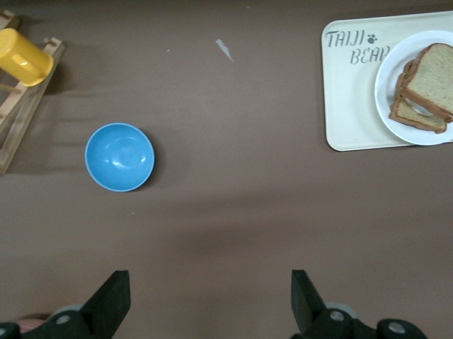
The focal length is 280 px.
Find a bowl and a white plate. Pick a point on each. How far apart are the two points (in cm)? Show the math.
Bowl: at (118, 151), depth ~ 56.5 cm
White plate: at (406, 51), depth ~ 55.9 cm
Offset in the image plane ~ 62.9 cm
Depth offset = 56.5 - 55.9 = 0.6 cm
Total distance = sqrt(offset in the image plane**2 + depth offset**2) = sqrt(62.9**2 + 0.6**2) = 62.9 cm
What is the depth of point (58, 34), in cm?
55.4
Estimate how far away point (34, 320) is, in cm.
58.6
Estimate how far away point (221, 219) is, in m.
0.594
